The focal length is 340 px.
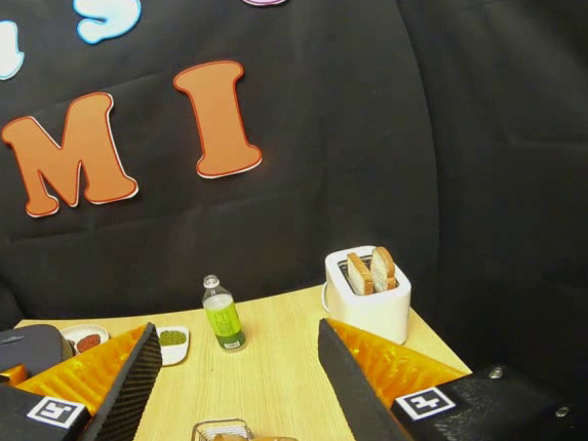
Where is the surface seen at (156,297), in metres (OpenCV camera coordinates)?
(-0.372, 0.256, 0.841)

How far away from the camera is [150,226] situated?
2.519 ft

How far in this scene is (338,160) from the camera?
0.79 metres

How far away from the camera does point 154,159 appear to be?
28.11 inches

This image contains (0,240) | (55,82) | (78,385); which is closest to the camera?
(78,385)

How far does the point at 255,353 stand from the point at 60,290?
64.3 cm

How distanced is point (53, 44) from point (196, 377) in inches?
37.81

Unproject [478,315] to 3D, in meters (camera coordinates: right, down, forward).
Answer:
(0.522, 0.309, 0.779)

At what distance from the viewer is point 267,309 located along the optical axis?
0.79 metres

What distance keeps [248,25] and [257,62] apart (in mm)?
112

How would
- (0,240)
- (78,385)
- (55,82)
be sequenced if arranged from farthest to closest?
(0,240), (55,82), (78,385)

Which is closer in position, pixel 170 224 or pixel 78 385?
pixel 78 385

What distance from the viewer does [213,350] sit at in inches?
25.59

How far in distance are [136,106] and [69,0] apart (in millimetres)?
426

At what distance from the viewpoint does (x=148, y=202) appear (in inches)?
29.40

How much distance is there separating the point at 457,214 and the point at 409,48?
502mm

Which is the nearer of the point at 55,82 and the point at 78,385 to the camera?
the point at 78,385

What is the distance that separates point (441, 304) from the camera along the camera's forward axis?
3.005 ft

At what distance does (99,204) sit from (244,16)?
2.127 ft

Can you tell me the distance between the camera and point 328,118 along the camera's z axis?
0.75 m

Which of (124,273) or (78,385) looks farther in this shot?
(124,273)

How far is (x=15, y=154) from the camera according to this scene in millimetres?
625

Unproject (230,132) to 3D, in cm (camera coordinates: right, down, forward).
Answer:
(-14.4, -23.0, 72.6)
